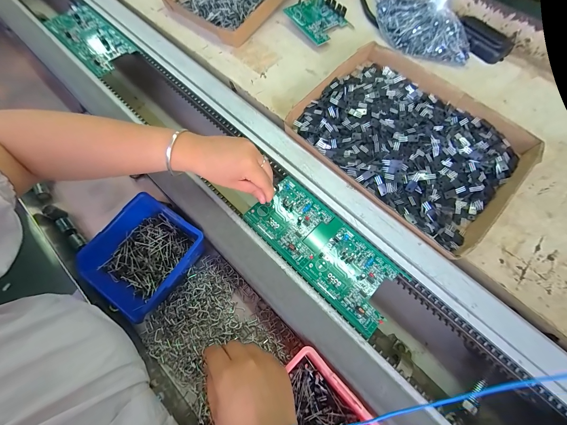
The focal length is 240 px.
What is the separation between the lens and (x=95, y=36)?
49.6 cm

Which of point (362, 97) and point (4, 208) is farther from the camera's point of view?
point (362, 97)

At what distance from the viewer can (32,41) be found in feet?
1.525

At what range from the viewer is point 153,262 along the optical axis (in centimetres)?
34.1

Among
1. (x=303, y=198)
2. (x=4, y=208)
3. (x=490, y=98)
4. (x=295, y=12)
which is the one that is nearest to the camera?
(x=4, y=208)

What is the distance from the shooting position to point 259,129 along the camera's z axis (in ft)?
1.284

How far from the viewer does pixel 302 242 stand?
0.329 meters

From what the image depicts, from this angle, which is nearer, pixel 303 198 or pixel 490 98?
pixel 303 198

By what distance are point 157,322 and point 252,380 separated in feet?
0.580

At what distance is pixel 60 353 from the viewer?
0.198m

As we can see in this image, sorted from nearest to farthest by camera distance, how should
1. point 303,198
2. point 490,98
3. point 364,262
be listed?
1. point 364,262
2. point 303,198
3. point 490,98

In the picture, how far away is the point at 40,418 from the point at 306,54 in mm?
570

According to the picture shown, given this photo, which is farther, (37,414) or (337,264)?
(337,264)

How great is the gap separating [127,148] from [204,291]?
0.203 metres

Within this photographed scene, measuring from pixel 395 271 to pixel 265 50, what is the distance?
46.4 cm

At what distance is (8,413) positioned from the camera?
15.5 centimetres

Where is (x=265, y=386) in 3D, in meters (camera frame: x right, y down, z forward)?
(-0.017, 0.157, 0.220)

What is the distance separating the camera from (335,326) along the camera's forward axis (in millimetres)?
279

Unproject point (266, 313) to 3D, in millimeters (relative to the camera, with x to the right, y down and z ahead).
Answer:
(-23, 138, 335)

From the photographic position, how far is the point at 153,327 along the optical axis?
0.326 metres

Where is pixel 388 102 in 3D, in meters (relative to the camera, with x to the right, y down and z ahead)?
(0.162, -0.170, 0.378)

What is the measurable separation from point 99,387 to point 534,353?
438 mm

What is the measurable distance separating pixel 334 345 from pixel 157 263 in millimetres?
255
